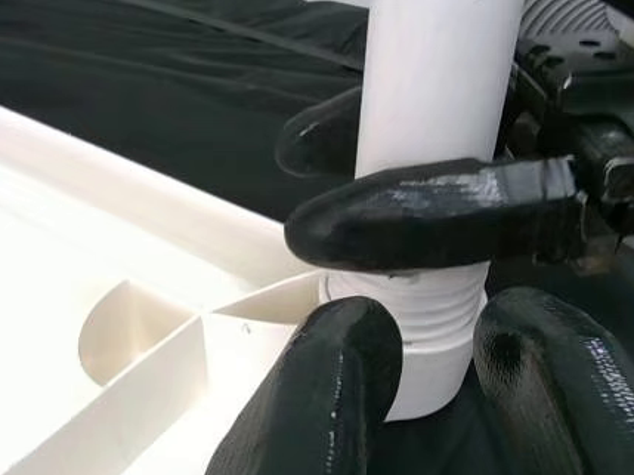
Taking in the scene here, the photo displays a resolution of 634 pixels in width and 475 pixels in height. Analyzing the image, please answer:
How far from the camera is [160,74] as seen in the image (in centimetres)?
40.5

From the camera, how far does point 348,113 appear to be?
17.3 cm

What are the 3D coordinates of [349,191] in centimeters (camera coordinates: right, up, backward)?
(0.7, 1.0, -13.0)

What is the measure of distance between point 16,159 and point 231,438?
22.2cm

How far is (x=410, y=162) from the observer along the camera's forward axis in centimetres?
13.8

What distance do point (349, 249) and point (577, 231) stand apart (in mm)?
52

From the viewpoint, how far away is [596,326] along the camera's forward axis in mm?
76

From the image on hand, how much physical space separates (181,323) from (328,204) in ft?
0.205

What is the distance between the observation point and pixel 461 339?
6.48 inches

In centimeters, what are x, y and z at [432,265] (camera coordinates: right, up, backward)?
(2.6, -0.6, -13.0)

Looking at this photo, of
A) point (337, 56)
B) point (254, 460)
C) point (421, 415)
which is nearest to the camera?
point (254, 460)

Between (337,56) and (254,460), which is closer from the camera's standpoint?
(254,460)

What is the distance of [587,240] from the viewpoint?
133 mm

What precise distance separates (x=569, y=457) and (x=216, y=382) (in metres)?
0.120

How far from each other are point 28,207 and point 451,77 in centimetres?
17.8

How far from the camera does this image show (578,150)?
0.424ft

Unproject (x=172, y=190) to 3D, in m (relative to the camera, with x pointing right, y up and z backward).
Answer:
(-0.049, 0.016, -0.213)

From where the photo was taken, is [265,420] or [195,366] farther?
[195,366]

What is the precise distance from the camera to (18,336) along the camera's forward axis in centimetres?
18.9

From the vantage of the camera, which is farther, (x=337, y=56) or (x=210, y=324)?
(x=337, y=56)

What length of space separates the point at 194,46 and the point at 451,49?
36.7 centimetres

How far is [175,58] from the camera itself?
43.5 centimetres

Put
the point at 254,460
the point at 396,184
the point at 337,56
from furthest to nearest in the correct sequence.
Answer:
the point at 337,56
the point at 396,184
the point at 254,460
